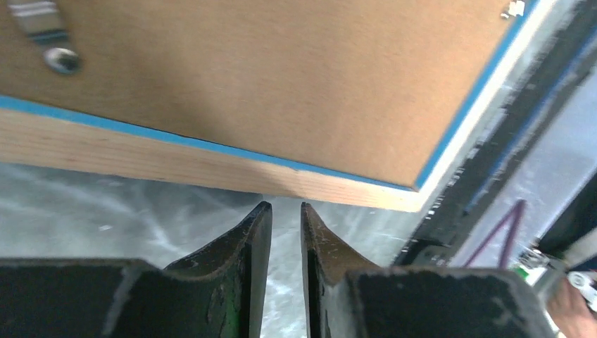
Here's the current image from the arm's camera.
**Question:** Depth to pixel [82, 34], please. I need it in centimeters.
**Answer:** roughly 7.8 centimeters

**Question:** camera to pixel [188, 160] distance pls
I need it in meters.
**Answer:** roughly 0.101 meters

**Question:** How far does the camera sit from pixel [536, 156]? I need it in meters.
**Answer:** roughly 0.345 meters

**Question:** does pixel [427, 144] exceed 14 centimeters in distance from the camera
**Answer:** yes

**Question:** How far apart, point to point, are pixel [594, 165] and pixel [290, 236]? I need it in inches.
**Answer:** roughly 26.5 inches

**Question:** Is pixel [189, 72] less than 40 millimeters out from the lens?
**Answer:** no

